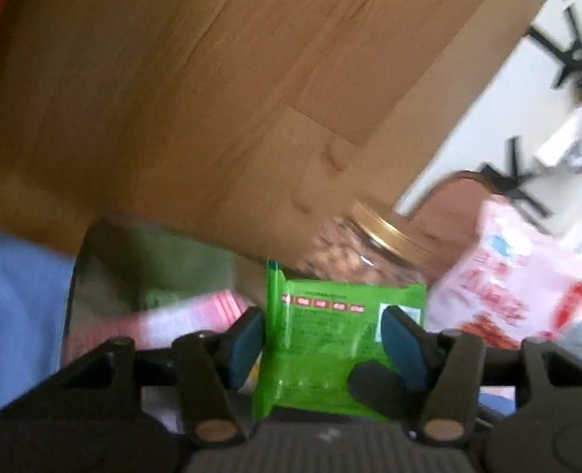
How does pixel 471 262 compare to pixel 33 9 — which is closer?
pixel 33 9

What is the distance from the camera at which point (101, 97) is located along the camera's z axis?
25.3 cm

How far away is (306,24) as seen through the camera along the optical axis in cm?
26.0

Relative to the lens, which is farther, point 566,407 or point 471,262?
point 471,262

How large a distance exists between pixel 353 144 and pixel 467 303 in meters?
0.25

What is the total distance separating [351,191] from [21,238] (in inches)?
12.55

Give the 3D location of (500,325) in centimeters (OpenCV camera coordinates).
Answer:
(25.5, 11.2, 41.6)

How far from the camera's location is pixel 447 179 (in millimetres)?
403

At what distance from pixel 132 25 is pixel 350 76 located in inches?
7.05

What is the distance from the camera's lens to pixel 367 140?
1.136 feet

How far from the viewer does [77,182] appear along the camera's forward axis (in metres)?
0.29

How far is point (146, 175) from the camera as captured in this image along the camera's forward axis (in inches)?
12.11

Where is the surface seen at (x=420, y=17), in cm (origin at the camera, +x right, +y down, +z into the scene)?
(10.5, -18.4, 27.2)

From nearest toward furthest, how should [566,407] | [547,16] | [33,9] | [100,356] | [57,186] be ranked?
[566,407]
[100,356]
[33,9]
[57,186]
[547,16]

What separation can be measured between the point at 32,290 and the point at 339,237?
0.26 metres

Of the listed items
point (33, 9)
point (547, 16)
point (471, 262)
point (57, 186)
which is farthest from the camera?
point (471, 262)

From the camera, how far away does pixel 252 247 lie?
394 millimetres

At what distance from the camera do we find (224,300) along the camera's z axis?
24.6cm

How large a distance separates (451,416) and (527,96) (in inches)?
17.38

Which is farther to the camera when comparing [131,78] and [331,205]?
[331,205]

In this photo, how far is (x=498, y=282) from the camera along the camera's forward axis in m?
0.41

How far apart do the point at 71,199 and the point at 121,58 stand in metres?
0.13

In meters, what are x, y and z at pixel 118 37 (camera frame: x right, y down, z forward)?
(-0.128, -0.140, 0.230)
